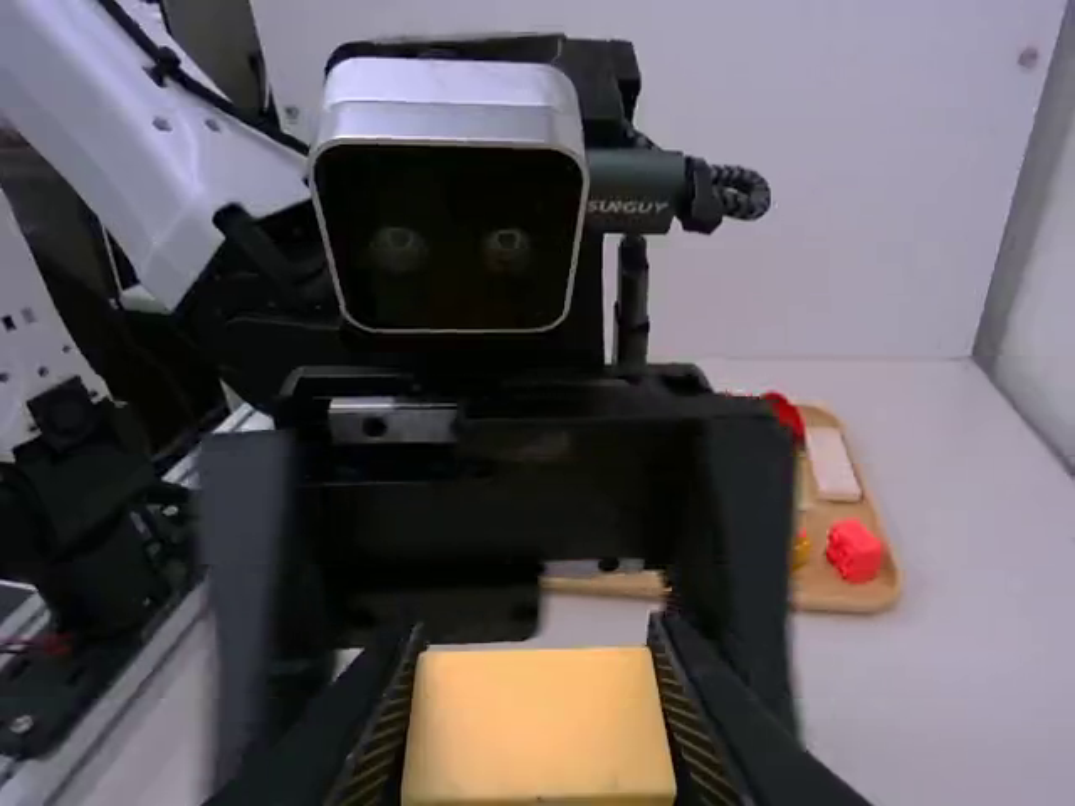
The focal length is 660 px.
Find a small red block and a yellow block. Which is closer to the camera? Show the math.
Small red block: pixel (857, 553), depth ~ 45.7 cm
Yellow block: pixel (521, 726), depth ~ 8.1 cm
Compare the depths: 8.1 < 45.7
Closer to the camera: yellow block
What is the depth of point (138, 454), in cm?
40.1
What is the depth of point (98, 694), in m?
0.388
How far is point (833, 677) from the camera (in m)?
0.410
